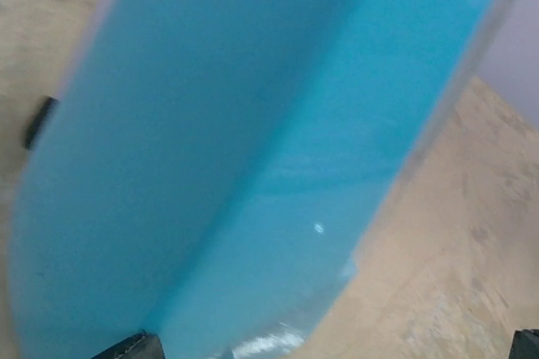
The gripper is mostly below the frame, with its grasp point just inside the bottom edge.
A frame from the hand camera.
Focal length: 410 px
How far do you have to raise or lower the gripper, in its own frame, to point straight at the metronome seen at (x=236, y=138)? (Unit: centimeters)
up by 4.9
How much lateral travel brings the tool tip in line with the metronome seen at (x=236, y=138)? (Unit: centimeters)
left by 2.1
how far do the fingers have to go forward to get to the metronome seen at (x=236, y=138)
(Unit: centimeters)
1.3
